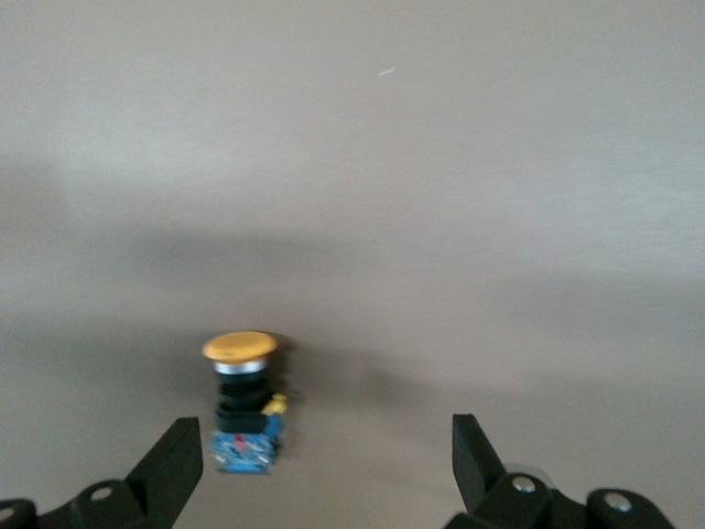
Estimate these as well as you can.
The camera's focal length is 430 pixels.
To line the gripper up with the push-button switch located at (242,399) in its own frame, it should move 51 millimeters to the left and 23 millimeters down.
